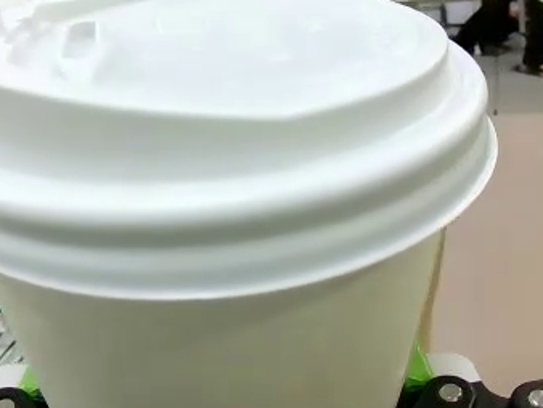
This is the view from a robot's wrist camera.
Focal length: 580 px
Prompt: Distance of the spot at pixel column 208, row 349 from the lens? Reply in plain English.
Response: The camera sees the spot at pixel column 208, row 349 at a depth of 6.9 centimeters.

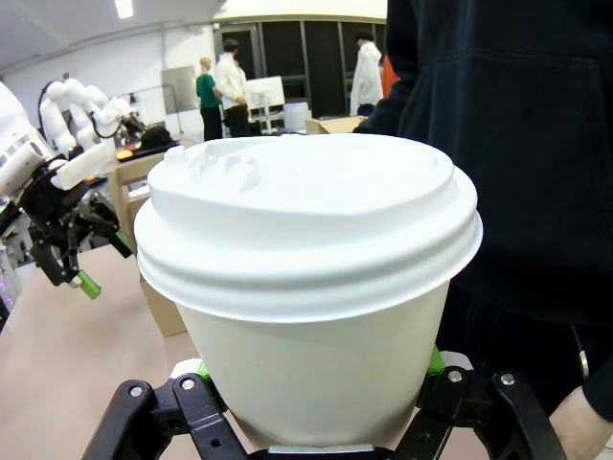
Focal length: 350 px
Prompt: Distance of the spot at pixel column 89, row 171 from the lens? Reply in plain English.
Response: The camera sees the spot at pixel column 89, row 171 at a depth of 34.7 centimeters.

